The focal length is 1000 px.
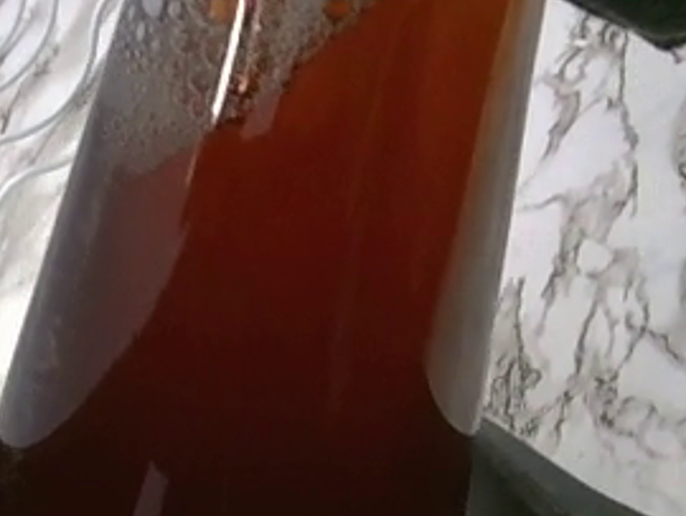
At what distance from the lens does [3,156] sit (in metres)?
0.447

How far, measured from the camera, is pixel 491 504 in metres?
0.125

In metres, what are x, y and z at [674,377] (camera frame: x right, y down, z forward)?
(0.079, 0.029, 0.247)

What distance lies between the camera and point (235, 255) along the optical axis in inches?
4.07

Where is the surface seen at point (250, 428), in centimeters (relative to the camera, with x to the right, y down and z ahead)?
(-1.0, 1.8, 10.3)

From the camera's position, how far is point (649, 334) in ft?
0.839

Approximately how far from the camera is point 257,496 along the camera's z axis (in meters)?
0.104

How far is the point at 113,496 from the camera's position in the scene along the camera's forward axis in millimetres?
102

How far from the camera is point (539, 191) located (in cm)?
29.2

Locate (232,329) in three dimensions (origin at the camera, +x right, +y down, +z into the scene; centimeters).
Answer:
(-1.2, 0.7, 10.3)

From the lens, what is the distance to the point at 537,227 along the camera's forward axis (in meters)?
0.287

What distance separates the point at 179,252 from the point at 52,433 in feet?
0.080

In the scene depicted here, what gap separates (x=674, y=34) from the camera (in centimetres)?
7.6

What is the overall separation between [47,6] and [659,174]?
332 millimetres
